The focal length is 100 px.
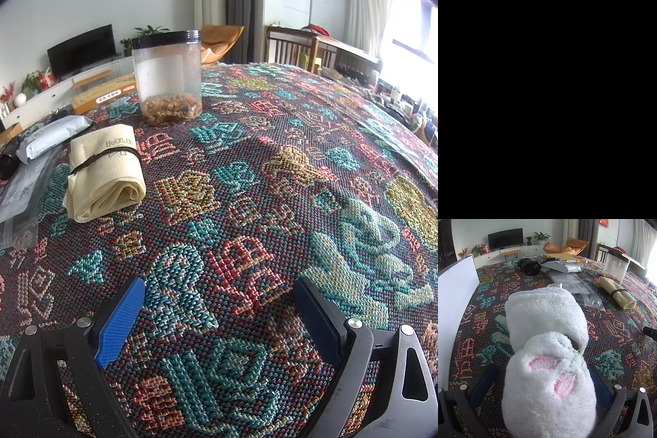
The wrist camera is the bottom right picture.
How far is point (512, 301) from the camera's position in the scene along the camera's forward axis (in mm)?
97

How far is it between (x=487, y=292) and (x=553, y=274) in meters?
0.170

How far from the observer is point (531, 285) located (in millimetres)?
226

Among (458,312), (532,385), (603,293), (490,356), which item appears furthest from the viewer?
(603,293)

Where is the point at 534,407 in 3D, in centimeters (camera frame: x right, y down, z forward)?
(-0.6, 4.3, 4.5)

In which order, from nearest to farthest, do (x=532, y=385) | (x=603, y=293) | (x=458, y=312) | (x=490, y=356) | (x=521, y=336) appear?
1. (x=532, y=385)
2. (x=521, y=336)
3. (x=490, y=356)
4. (x=458, y=312)
5. (x=603, y=293)

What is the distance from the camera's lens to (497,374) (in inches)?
3.89

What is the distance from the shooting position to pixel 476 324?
0.470ft

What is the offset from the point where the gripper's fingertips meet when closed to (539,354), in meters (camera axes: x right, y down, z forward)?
(0.005, -0.026, -0.061)

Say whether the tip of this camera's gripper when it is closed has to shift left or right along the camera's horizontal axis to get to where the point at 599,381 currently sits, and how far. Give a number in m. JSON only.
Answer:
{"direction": "right", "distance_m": 0.057}

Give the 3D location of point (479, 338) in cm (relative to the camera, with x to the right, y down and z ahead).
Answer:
(-9.8, 1.3, 12.7)

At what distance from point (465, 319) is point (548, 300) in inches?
6.48

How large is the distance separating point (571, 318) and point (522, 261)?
0.290m

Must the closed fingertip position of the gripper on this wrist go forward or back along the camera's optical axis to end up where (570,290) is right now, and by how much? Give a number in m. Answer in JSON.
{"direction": "forward", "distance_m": 0.065}

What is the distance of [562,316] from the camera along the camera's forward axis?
8.6 cm

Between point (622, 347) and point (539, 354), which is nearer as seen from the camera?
point (539, 354)

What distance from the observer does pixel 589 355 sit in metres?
0.122

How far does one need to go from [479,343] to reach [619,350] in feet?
0.666

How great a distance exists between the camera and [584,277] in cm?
28.1

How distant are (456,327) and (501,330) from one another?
0.092m

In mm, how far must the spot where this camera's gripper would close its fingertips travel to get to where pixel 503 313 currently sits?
100

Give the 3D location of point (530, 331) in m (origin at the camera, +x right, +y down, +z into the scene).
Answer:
(-0.014, 0.002, 0.085)

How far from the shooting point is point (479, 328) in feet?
0.454

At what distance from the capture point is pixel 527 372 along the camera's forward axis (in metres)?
0.059

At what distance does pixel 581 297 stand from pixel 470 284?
25.8 cm

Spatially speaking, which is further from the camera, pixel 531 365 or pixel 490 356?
pixel 490 356

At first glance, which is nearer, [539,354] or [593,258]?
[539,354]
